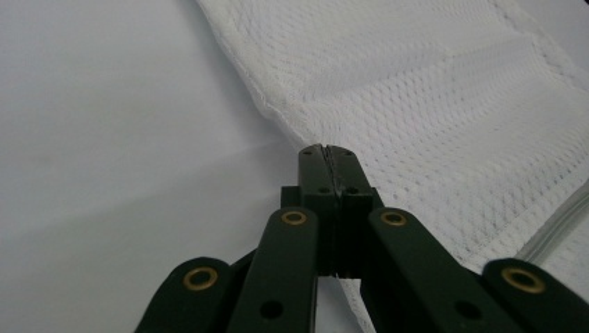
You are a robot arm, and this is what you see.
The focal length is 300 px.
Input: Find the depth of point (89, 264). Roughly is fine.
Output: 0.11 metres.
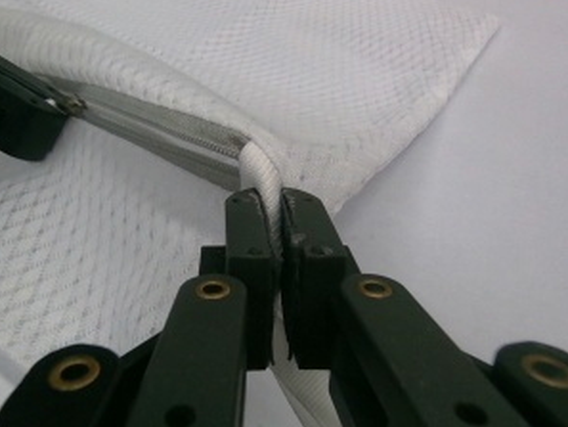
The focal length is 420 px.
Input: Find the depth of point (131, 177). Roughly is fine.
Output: 0.16 metres.
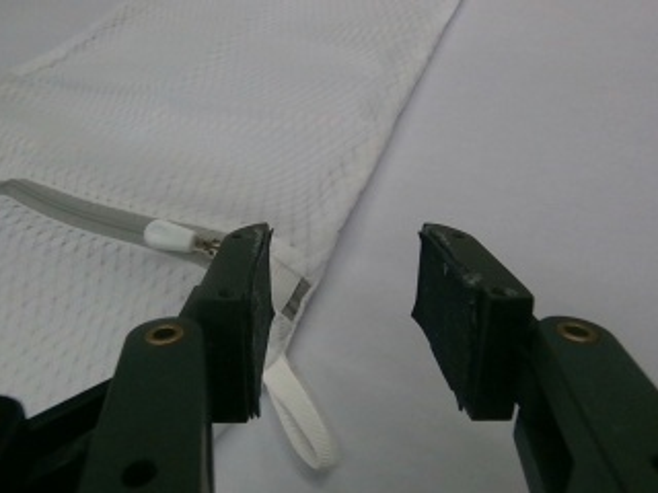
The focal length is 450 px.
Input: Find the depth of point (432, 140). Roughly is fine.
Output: 0.21 metres.
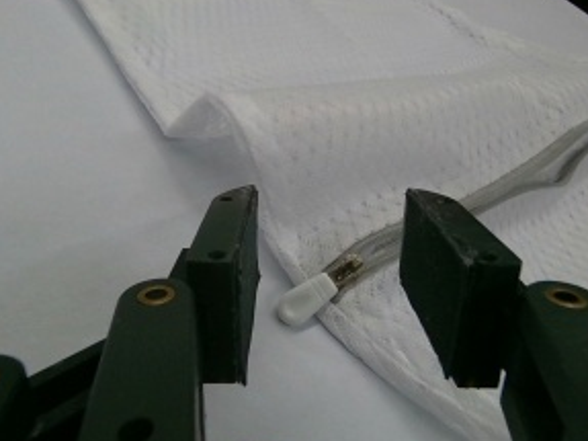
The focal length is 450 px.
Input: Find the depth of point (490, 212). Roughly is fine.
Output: 0.22 metres.
